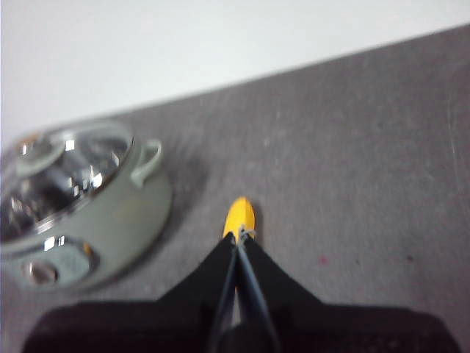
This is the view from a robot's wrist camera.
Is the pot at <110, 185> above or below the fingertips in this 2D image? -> above
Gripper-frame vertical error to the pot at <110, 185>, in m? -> down: 0.083
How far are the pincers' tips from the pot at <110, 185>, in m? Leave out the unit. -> 0.315
